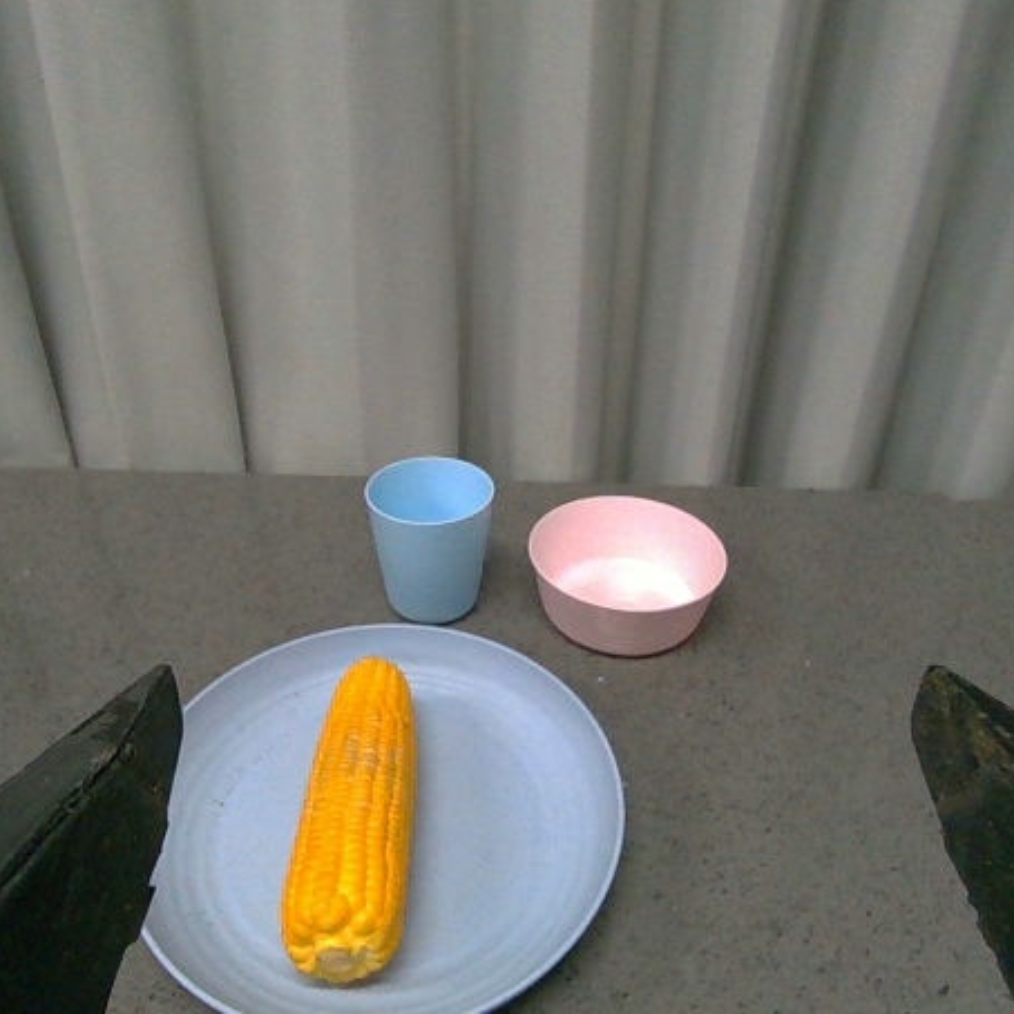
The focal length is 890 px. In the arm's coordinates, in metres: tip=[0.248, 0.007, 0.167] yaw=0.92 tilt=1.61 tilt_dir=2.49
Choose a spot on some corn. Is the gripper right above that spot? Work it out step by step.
Corn: at (356, 816)
Where the gripper would land: below the image
Gap right in the image: about -0.056 m
Gap up in the image: about 0.182 m
Image right, in the arm's axes = (cos(yaw), sin(yaw)) = (cos(0.92), sin(0.92)) = (0.606, 0.796)
Image up, in the arm's axes = (-sin(yaw), cos(yaw)) = (-0.796, 0.606)
Move = gap right * image right + gap up * image up = -0.056 * (0.606, 0.796) + 0.182 * (-0.796, 0.606) = (-0.179, 0.066) m
Target = tip + move = (0.248, 0.007) + (-0.179, 0.066) = (0.069, 0.073) m
Length of the move = sqrt((-0.179)^2 + 0.066^2) = 0.191 m
Lined up (within 0.02 m)? 0.191 >= 0.02, so no
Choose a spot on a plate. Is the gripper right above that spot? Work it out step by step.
Plate: at (512, 816)
Where the gripper would land: below the image
Gap right in the image: about 0.011 m
Gap up in the image: about 0.223 m
Image right, in the arm's axes = (cos(yaw), sin(yaw)) = (cos(0.92), sin(0.92)) = (0.606, 0.796)
Image up, in the arm's axes = (-sin(yaw), cos(yaw)) = (-0.796, 0.606)
Move = gap right * image right + gap up * image up = 0.011 * (0.606, 0.796) + 0.223 * (-0.796, 0.606) = (-0.171, 0.144) m
Target = tip + move = (0.248, 0.007) + (-0.171, 0.144) = (0.077, 0.151) m
Length of the move = sqrt((-0.171)^2 + 0.144^2) = 0.224 m
Lined up (within 0.02 m)? 0.224 >= 0.02, so no
